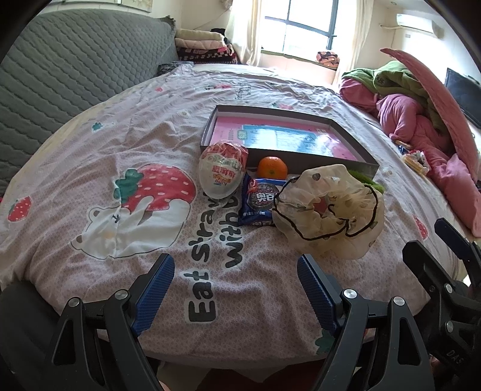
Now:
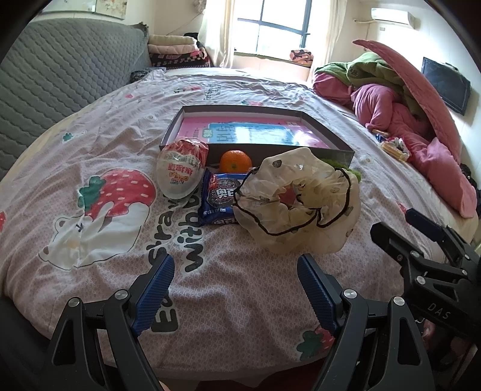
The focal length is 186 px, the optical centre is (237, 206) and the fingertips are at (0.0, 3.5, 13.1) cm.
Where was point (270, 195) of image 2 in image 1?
[306, 204]
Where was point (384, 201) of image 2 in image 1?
[403, 215]
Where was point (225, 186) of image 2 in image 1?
[264, 190]
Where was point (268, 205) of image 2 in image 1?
[304, 212]
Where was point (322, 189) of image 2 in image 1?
[353, 203]
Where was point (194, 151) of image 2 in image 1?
[237, 155]
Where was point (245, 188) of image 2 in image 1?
[284, 195]
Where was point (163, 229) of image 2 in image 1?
[205, 226]
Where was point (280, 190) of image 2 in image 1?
[315, 200]
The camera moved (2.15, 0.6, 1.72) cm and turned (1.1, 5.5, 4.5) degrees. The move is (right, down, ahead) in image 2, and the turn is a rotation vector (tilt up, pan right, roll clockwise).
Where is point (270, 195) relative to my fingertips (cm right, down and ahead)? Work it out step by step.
Same point in image 1: (306, 204)
Lens distortion: too large to triangulate
Depth by eye ≈ 15.8 cm
Right of the camera = (x - centre x) × depth / focal length = (270 - 237) × 15.8 / 186 = 2.8 cm
Down from the camera = (y - centre y) × depth / focal length = (195 - 206) × 15.8 / 186 = -0.9 cm
Offset = (right, down, depth) - fingertips = (2.8, -0.9, 15.8) - (0.0, 3.5, 13.1) = (2.8, -4.4, 2.7) cm
Would the fingertips close on that exact spot? no
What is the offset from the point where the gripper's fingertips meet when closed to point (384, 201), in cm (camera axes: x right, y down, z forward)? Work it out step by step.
Same point in image 1: (403, 215)
Lens distortion: too large to triangulate
Depth by eye ≈ 22.6 cm
Right of the camera ≈ 23.3 cm
Down from the camera ≈ -0.7 cm
Offset = (right, down, depth) - fingertips = (23.3, -0.7, 22.6) - (0.0, 3.5, 13.1) = (23.3, -4.2, 9.5) cm
Would the fingertips close on that exact spot? no
